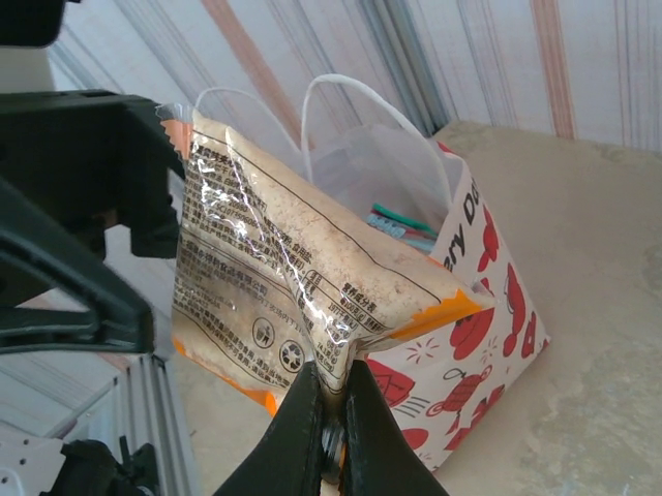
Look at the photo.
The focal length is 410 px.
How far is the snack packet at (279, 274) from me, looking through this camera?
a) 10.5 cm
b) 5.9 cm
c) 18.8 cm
a
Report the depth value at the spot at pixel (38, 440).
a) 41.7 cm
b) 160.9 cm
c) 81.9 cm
a
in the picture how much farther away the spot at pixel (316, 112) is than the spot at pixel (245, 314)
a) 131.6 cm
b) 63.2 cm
b
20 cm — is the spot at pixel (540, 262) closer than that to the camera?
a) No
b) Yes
a
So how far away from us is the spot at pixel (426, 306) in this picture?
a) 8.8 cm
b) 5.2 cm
a
